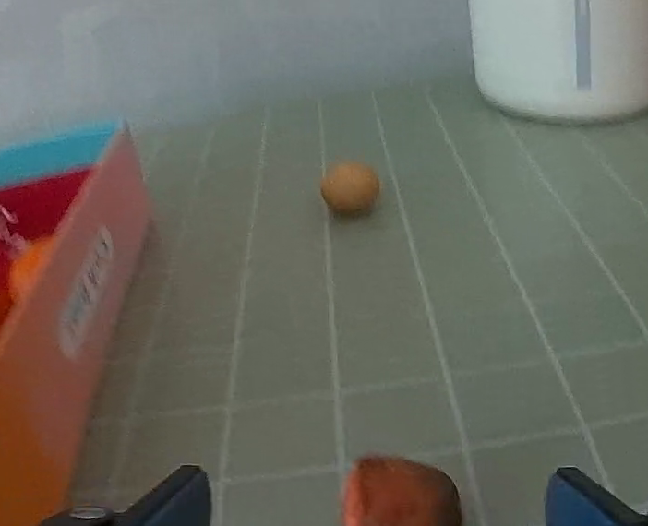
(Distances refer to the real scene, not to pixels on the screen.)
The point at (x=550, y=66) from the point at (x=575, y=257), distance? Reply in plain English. The segment joining the point at (x=550, y=66) and the point at (x=575, y=257) has a length of 154 millimetres.
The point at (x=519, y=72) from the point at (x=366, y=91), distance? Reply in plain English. The segment joining the point at (x=519, y=72) and the point at (x=366, y=91) has a length of 138 millimetres.
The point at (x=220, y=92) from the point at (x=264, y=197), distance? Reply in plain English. The segment joining the point at (x=220, y=92) and the point at (x=264, y=197) has a length of 182 millimetres.
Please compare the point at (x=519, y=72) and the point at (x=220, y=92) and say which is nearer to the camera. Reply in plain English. The nearer to the camera, of the point at (x=519, y=72) and the point at (x=220, y=92), is the point at (x=519, y=72).
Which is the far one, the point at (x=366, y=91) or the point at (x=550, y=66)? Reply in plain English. Of the point at (x=366, y=91) and the point at (x=550, y=66), the one with the larger depth is the point at (x=366, y=91).
